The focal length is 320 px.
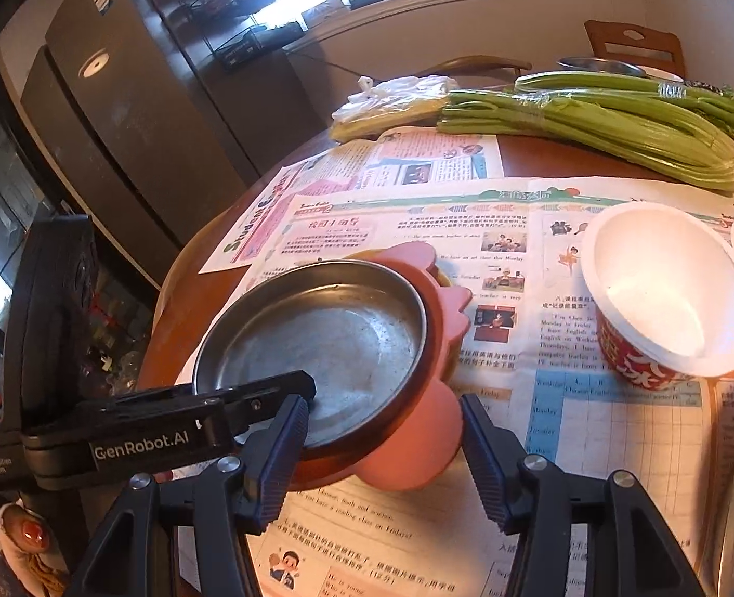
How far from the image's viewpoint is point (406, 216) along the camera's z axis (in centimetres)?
28.7

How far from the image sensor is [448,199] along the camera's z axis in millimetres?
281

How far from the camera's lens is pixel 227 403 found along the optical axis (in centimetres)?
11.1

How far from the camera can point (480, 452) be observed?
0.275 feet

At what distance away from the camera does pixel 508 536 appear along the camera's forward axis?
0.103 metres

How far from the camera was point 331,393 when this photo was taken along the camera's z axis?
15.4 cm

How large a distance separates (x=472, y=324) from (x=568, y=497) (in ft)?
0.456

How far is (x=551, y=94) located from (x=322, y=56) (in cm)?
115.9

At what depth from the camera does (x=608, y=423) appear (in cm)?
11.4

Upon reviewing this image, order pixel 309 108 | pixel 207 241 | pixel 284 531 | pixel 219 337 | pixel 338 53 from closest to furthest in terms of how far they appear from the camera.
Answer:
1. pixel 284 531
2. pixel 219 337
3. pixel 207 241
4. pixel 338 53
5. pixel 309 108

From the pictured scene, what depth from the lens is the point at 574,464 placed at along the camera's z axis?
0.363 feet

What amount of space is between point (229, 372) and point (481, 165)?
307 millimetres

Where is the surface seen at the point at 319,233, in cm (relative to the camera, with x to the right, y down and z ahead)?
(-4.9, -6.7, 32.0)

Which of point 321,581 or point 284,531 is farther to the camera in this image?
point 284,531

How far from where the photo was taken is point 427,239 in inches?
10.05

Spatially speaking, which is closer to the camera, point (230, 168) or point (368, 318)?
point (368, 318)

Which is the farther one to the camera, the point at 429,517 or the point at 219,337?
the point at 219,337

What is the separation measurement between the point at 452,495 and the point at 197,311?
1.055 feet

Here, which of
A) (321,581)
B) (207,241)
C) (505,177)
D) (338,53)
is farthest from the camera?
(338,53)

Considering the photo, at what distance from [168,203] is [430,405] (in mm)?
1160

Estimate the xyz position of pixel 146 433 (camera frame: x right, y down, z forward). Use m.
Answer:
(-0.069, 0.040, 0.075)

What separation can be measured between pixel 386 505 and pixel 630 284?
0.638ft

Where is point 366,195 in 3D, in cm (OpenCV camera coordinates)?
(-0.2, -11.2, 33.6)
